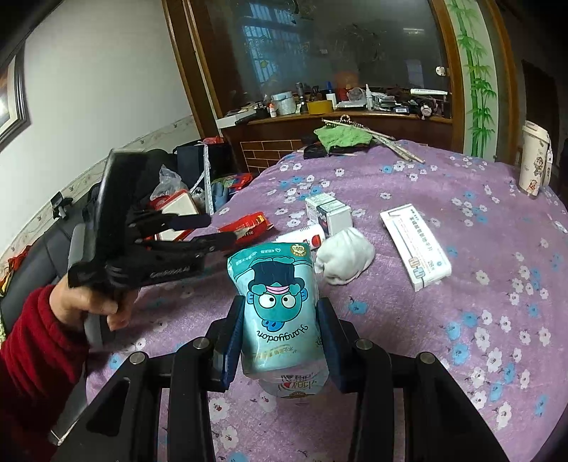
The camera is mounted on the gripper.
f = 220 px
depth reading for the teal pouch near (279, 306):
106 millimetres
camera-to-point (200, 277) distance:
290 millimetres
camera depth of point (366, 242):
220 millimetres
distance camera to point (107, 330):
170 millimetres
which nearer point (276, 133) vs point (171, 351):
point (171, 351)
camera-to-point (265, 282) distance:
114 millimetres
